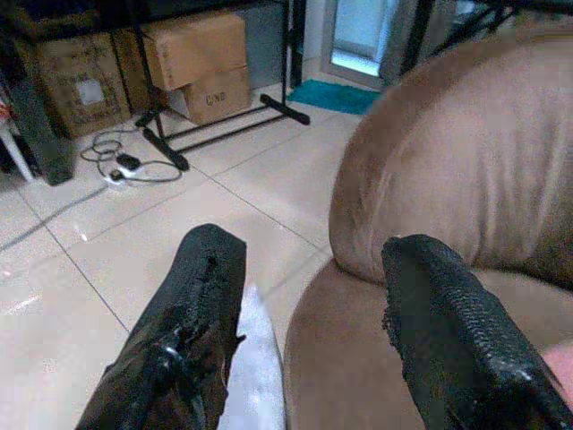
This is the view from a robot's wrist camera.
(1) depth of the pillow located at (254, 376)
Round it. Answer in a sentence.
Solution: The pillow located at (254, 376) lies at roughly 46 centimetres from the camera.
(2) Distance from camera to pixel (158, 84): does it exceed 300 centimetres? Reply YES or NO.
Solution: NO
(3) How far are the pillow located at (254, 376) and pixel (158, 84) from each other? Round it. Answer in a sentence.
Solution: The distance from the pillow located at (254, 376) to pixel (158, 84) is 135 centimetres.
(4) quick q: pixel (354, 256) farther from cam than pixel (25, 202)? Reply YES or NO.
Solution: NO
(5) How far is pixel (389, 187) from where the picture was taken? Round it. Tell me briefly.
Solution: Pixel (389, 187) lies at roughly 44 centimetres from the camera.
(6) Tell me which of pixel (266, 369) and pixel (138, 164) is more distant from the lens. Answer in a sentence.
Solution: In this photo, of pixel (266, 369) and pixel (138, 164), the more distant one is pixel (138, 164).
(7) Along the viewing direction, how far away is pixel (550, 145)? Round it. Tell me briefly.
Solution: The image puts pixel (550, 145) at a depth of 46 centimetres.
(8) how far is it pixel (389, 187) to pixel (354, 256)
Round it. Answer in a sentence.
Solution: A straight line from pixel (389, 187) to pixel (354, 256) would be 11 centimetres long.
